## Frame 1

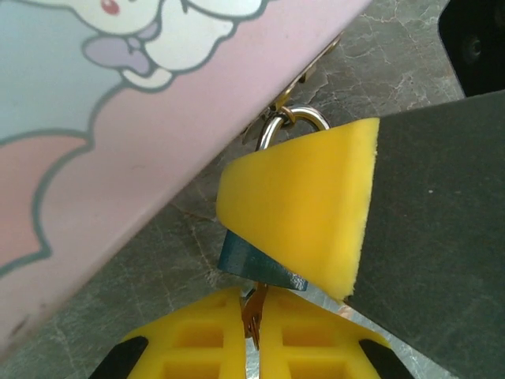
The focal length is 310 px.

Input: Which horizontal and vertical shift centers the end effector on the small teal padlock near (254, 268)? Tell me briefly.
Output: Just 0.0 cm to the right and 2.0 cm up.
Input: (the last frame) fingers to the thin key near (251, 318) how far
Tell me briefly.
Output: roughly 1.3 cm
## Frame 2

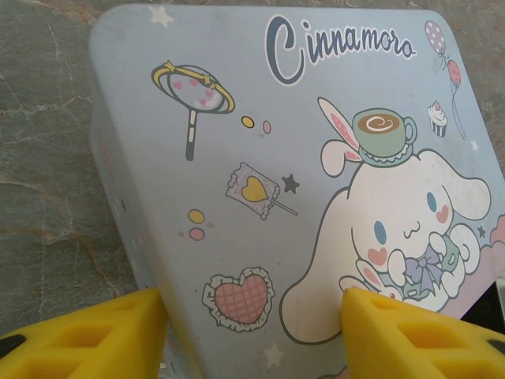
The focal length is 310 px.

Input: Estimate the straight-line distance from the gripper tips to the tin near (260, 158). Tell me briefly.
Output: 4.4 cm from the fingertips.
